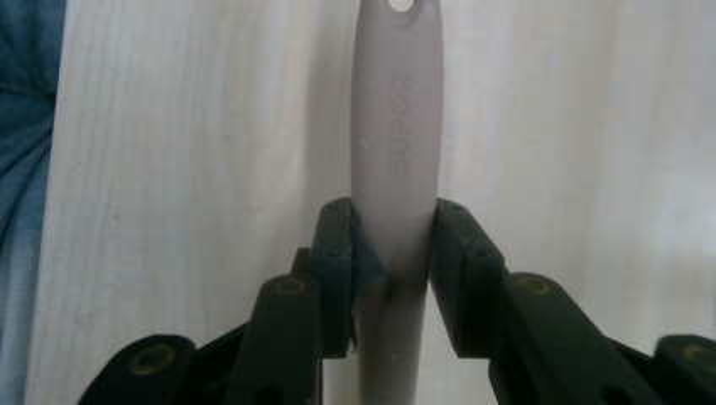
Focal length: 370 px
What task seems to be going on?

Gripping a utensil by its handle

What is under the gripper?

A pale wood-grain surface is under the gripper.

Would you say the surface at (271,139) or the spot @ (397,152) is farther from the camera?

the surface at (271,139)

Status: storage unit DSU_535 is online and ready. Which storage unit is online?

The storage unit online is DSU_535.

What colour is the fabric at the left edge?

Blue

